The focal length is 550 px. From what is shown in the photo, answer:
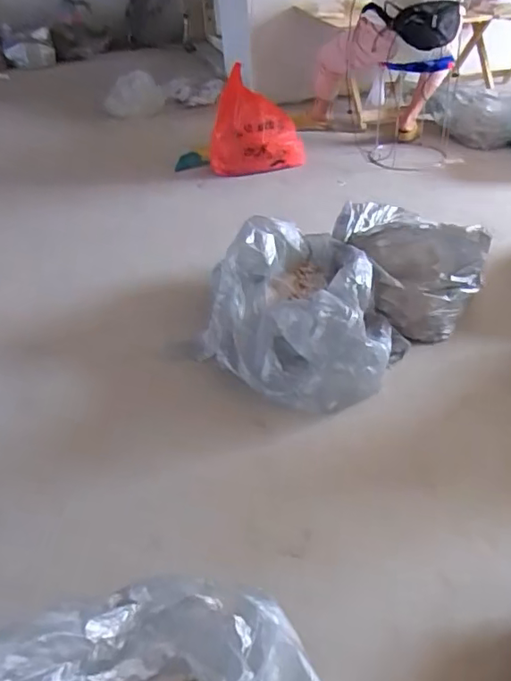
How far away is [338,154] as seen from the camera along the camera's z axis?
2429 millimetres

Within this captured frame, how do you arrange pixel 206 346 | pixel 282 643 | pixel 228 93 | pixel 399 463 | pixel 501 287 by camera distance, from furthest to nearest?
pixel 228 93, pixel 501 287, pixel 206 346, pixel 399 463, pixel 282 643

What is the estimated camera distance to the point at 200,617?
782mm

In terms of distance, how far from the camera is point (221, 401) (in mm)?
1290

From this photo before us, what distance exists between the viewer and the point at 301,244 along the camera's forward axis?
5.056 feet

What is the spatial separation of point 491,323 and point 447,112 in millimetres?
1256

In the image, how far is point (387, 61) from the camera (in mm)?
2003

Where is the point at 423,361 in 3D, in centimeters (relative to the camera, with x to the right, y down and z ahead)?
(41.5, 5.0, 134.5)

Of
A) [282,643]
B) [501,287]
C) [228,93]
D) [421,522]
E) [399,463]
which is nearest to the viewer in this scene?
[282,643]

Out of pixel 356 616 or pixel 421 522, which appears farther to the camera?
pixel 421 522

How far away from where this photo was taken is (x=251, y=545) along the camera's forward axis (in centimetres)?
104.6

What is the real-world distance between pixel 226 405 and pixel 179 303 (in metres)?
0.46

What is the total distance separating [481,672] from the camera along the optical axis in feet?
2.69

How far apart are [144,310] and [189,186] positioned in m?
0.70

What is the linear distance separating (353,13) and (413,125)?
548 millimetres

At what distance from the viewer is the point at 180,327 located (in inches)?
61.29

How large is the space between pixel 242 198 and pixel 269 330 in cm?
99.8

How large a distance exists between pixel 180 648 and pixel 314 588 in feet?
0.89

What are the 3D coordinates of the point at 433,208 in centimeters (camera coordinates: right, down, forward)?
(68.7, -51.1, 206.8)

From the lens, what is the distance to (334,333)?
1.17m

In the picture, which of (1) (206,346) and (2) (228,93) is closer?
(1) (206,346)

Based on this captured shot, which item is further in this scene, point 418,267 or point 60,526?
point 418,267

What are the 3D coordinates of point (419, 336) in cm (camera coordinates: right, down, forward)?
(41.6, -1.0, 137.6)
